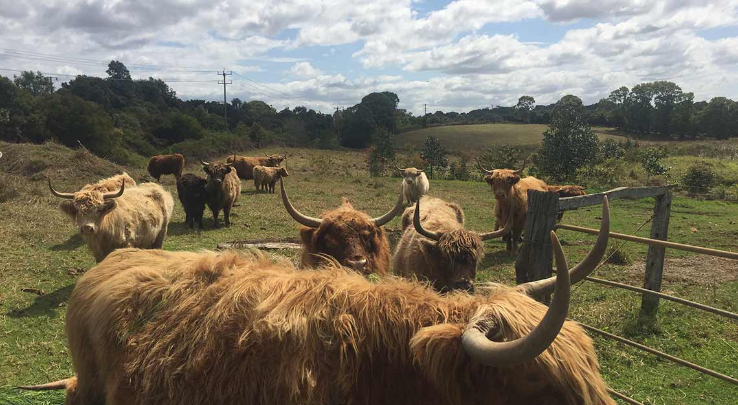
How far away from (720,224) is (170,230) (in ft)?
58.4

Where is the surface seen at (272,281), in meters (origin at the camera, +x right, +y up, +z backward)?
(-0.56, -0.46, -2.43)

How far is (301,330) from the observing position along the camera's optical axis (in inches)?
81.6

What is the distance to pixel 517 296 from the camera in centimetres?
199

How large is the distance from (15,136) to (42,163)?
1503cm

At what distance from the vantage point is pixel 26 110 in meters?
32.0

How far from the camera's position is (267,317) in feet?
6.98

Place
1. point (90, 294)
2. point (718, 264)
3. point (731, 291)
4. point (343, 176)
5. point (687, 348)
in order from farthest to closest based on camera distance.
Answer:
point (343, 176) > point (718, 264) > point (731, 291) > point (687, 348) > point (90, 294)

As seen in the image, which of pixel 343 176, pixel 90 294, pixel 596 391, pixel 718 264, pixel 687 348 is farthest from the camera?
pixel 343 176

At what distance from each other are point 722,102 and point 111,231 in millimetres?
80264

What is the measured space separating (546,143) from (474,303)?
30.3 m

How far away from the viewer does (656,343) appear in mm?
5719

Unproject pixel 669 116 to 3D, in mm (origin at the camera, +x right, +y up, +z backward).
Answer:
(47884, 13762, -66875)

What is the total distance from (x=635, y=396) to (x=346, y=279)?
403 cm

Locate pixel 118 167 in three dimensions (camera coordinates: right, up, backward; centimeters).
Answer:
(-1361, 192, -2284)

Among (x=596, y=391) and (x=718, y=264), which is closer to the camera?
(x=596, y=391)

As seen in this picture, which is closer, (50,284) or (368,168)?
(50,284)

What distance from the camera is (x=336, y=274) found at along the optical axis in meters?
2.54

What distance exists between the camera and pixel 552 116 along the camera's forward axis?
3175cm

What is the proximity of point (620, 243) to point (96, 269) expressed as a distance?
11.3 meters

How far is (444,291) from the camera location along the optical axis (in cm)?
538

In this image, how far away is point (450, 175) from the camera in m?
31.7

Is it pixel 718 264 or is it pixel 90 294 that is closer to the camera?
pixel 90 294
